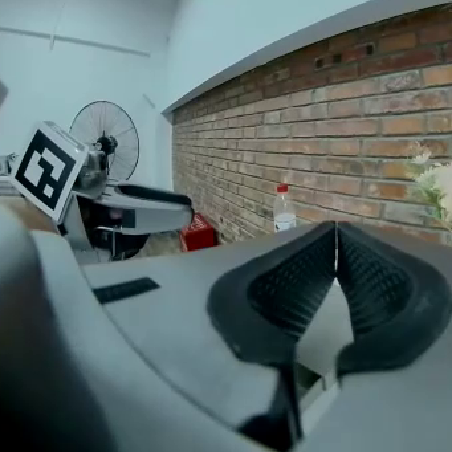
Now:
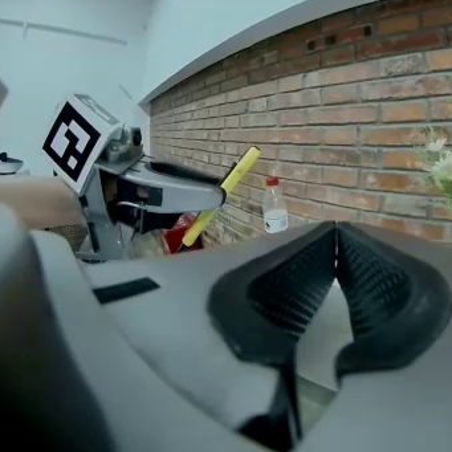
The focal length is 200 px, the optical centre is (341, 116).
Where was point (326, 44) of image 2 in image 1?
[333, 62]
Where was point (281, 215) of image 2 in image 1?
[289, 218]
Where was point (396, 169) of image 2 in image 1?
[396, 178]
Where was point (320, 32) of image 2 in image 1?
[327, 51]
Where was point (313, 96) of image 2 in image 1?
[321, 110]
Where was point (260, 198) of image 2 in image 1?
[271, 203]
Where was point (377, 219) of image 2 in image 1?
[378, 225]
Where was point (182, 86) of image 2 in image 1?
[203, 98]
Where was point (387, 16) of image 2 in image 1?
[387, 35]
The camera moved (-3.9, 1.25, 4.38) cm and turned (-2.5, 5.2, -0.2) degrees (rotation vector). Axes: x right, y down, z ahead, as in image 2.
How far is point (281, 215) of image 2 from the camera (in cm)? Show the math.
In image 1: (289, 218)
Lens distortion: too large to triangulate
Depth by eye ≈ 46.8 cm
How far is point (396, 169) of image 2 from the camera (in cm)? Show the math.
In image 1: (396, 178)
Lens distortion: small
With the camera's turn undone = (396, 178) rotated by (2.5, -5.2, 0.2) degrees = (376, 168)
Shift in x = 376 - 396 = -20 px
Pixels from centre = 376 - 341 = 35 px
Depth = (focal length * move right - pixels from centre * move ahead) / shift = (200 * (-3.9) - 35 * 4.38) / (-20) = (-780 - 153.3) / (-20) = -933.3 / (-20) = 46.7 cm
